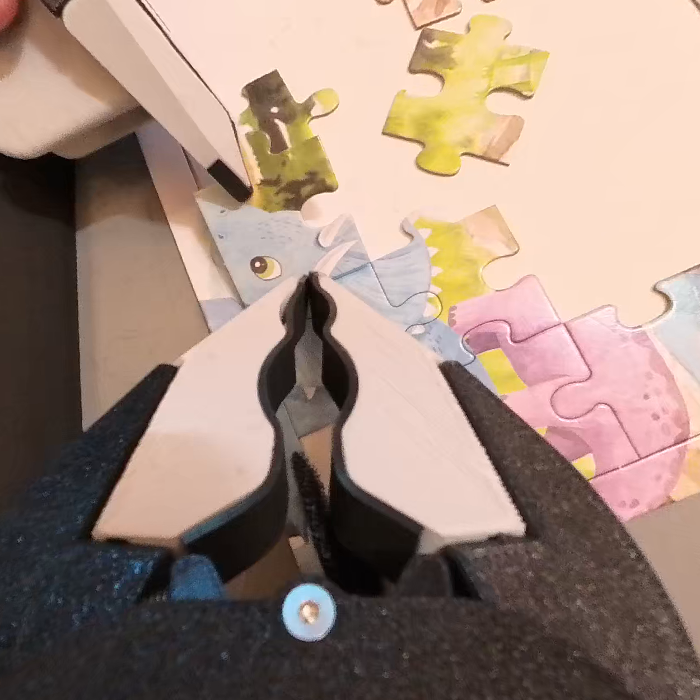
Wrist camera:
Input: Let me know the depth of the spot at x=190, y=456. No need to be exact.
Output: 74 mm
Input: Let me know the depth of the pink dinosaur seen at x=592, y=357. No need to be exact.
Output: 151 mm
Input: Let me know the depth of the spot at x=567, y=2. No need to be exact.
Output: 165 mm
Input: Let me know the depth of the spot at x=348, y=66. No need to be exact.
Output: 168 mm
Input: Let me know the depth of the spot at x=362, y=64. No need to be exact.
Output: 168 mm
